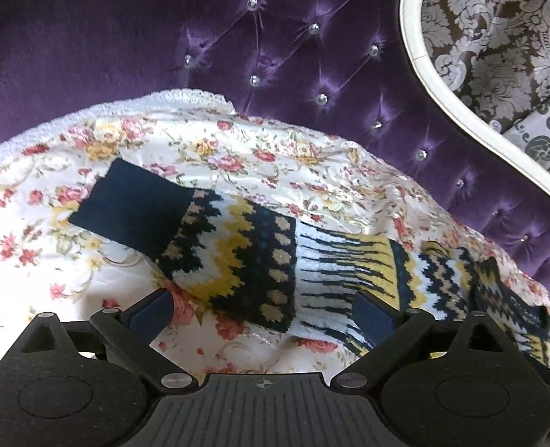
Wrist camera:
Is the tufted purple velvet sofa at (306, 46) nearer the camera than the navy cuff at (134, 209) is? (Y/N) N.
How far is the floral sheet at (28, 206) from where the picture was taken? 5.7 in.
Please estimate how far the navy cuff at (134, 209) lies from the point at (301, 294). 4.7 in.
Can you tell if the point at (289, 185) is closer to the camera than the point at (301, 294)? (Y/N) N.
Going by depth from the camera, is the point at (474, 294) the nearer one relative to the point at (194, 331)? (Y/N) N.
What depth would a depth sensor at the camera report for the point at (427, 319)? 3.4 in.
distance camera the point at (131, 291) 5.7 in.
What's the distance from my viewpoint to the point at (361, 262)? 8.2 in.
